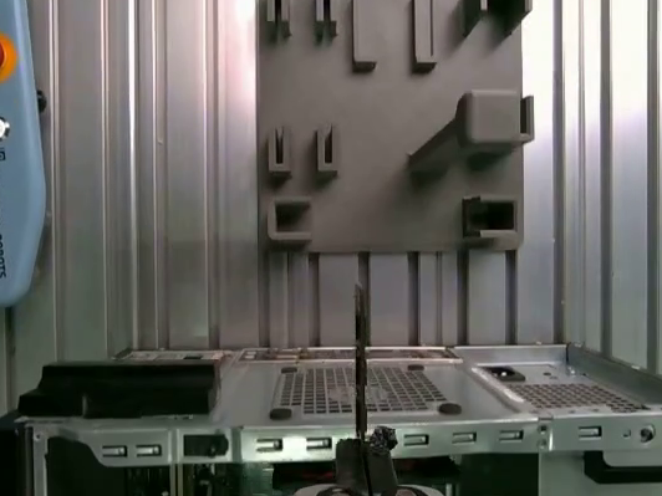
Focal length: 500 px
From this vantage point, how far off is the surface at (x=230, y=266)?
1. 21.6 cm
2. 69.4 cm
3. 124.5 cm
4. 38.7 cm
4.
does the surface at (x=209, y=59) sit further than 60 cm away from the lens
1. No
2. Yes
1.
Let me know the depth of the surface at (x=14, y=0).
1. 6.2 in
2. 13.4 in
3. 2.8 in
2.
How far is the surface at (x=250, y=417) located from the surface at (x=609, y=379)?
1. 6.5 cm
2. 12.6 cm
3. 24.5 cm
3.
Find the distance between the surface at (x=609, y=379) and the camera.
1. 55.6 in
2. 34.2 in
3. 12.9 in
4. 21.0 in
3.
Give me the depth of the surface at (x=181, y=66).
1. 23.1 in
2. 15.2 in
2.
